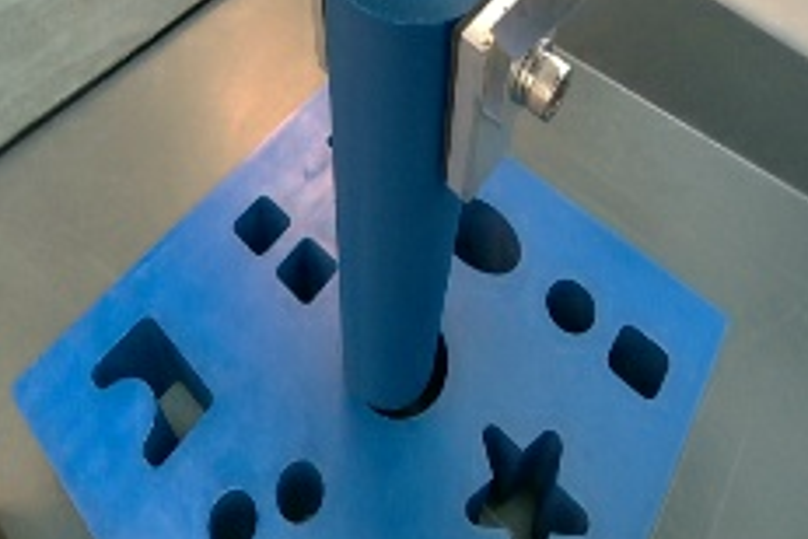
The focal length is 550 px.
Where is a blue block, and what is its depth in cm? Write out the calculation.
Pixel: (204, 432)
Endpoints: (84, 315), (652, 523)
Span in pixels = sqrt((652 - 84)^2 + (523 - 315)^2) = 605 px
True span ≈ 24.8 cm
Depth = focal length * true span / span in pixels = 550 * 24.8 / 605 = 22.5 cm
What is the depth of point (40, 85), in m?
0.38
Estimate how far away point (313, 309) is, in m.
0.25
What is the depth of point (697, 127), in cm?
37.8
